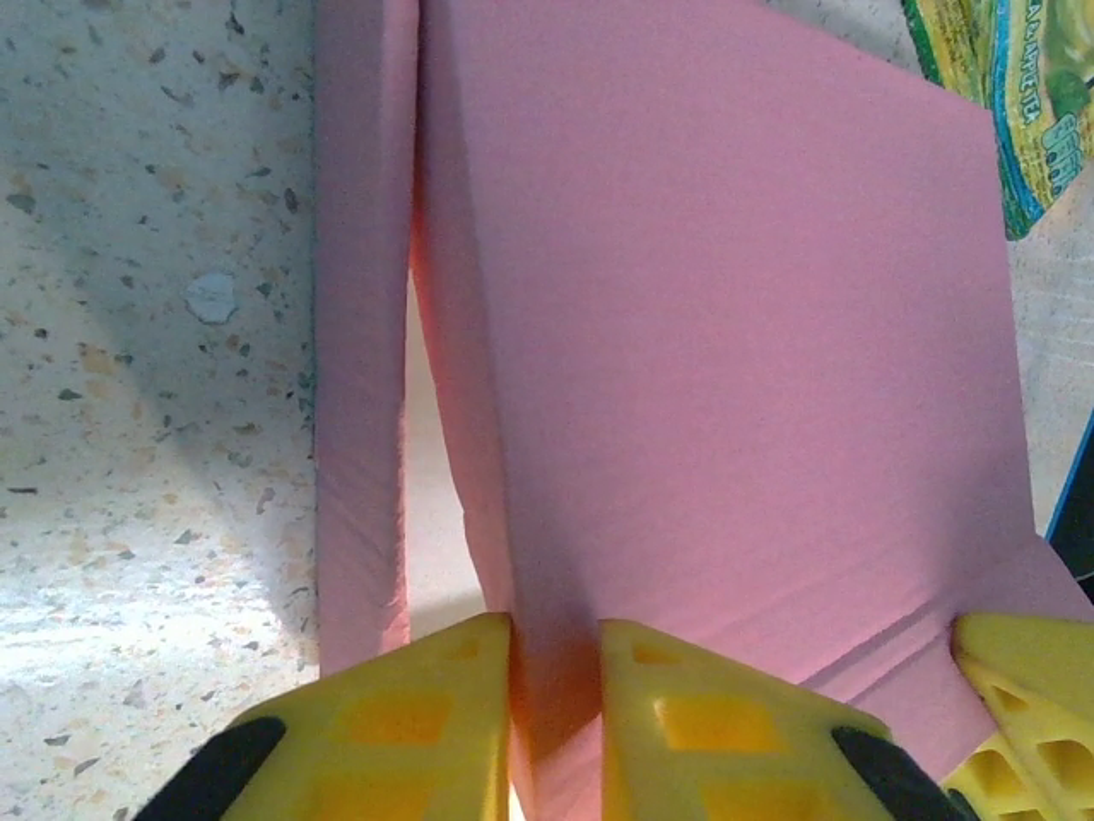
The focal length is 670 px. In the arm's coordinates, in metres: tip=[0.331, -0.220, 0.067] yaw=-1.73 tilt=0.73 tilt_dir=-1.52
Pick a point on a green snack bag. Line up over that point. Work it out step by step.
Green snack bag: pixel (1009, 103)
Spot straight below the gripper: (555, 654)
Offset right in the picture: about 0.230 m
Offset up in the picture: about 0.087 m
Picture right, in the arm's axes = (cos(yaw), sin(yaw)) = (cos(-1.73), sin(-1.73)) = (-0.159, -0.987)
Picture up, in the arm's axes = (-sin(yaw), cos(yaw)) = (0.987, -0.159)
Move = offset right * picture right + offset up * picture up = 0.230 * (-0.159, -0.987) + 0.087 * (0.987, -0.159) = (0.049, -0.241) m
New position = tip + move = (0.331, -0.220) + (0.049, -0.241) = (0.380, -0.461) m
Distance to move = sqrt(0.049^2 + (-0.241)^2) = 0.246 m
Already lined up (within 0.02 m)? 0.246 >= 0.02, so no
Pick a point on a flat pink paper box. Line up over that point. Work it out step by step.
Flat pink paper box: pixel (718, 342)
Spot straight below the gripper: (555, 654)
Offset right in the picture: about 0.048 m
Offset up in the picture: about 0.035 m
Picture right, in the arm's axes = (cos(yaw), sin(yaw)) = (cos(-1.73), sin(-1.73)) = (-0.159, -0.987)
Picture up, in the arm's axes = (-sin(yaw), cos(yaw)) = (0.987, -0.159)
Move = offset right * picture right + offset up * picture up = 0.048 * (-0.159, -0.987) + 0.035 * (0.987, -0.159) = (0.027, -0.053) m
New position = tip + move = (0.331, -0.220) + (0.027, -0.053) = (0.358, -0.273) m
Distance to move = sqrt(0.027^2 + (-0.053)^2) = 0.059 m
Already lined up (within 0.02 m)? 0.059 >= 0.02, so no
